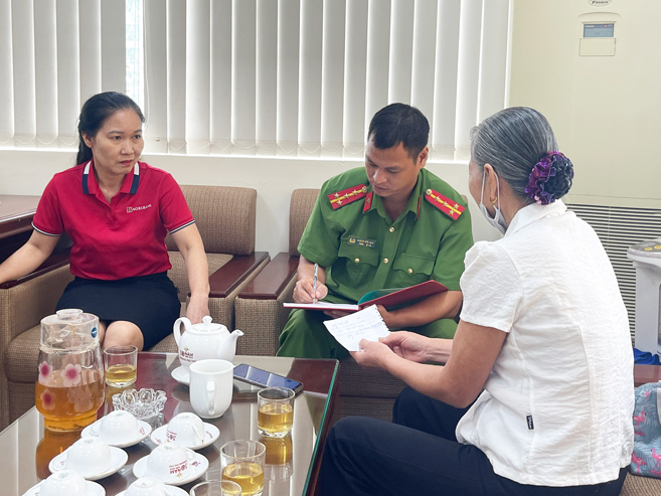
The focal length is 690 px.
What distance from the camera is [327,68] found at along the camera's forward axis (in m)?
3.05

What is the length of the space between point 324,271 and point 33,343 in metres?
0.96

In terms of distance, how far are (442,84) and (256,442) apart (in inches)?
88.0

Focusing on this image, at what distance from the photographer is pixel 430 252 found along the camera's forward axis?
2.25 metres

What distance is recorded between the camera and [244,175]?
3131 mm

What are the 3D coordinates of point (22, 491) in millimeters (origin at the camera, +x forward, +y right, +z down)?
(1155, -508, 402)

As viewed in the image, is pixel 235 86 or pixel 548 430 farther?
pixel 235 86

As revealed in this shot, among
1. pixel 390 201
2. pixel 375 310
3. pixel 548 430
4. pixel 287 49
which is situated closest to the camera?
pixel 548 430

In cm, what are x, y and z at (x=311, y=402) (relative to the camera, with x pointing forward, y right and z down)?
(155, -4, 35)

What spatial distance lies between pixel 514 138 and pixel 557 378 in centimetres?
46

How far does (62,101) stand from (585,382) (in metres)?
2.74

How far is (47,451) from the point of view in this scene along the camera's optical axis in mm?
1294

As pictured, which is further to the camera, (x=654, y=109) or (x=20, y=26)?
(x=20, y=26)

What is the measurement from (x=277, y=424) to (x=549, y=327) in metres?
0.55

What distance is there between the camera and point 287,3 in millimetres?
3022

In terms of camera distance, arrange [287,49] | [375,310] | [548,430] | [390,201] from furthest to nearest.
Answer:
[287,49] > [390,201] > [375,310] > [548,430]

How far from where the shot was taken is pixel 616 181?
2.65 metres

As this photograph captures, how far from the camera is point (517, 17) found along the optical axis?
270 cm

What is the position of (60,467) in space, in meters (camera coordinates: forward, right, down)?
(1.18, -0.46, 0.37)

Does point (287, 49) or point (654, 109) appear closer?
point (654, 109)

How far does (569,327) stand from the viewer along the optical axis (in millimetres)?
1201

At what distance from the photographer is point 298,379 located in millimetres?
1676

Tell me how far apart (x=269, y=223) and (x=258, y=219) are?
0.18ft
